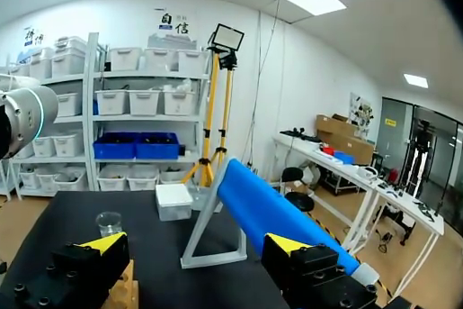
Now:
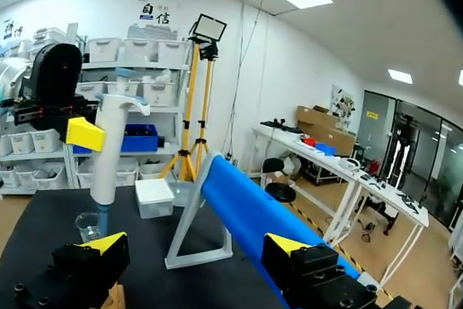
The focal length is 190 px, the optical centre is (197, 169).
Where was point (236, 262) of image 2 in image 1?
[250, 264]
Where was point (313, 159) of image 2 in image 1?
[332, 168]
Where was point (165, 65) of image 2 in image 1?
[186, 74]
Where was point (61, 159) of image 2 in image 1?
[82, 164]
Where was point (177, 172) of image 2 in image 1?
[197, 180]
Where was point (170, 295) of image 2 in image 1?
[183, 292]
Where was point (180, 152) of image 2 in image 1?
[200, 161]
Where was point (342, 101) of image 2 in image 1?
[360, 109]
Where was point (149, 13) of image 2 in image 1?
[168, 23]
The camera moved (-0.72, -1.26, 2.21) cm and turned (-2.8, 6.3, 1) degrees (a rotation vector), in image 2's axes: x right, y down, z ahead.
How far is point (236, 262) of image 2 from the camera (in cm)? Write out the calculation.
In image 1: (250, 264)
Lens distortion: too large to triangulate
Estimated depth ≈ 41.5 cm
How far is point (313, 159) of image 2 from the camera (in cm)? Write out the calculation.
In image 1: (332, 168)
Lens distortion: too large to triangulate
Estimated depth ≈ 155.3 cm
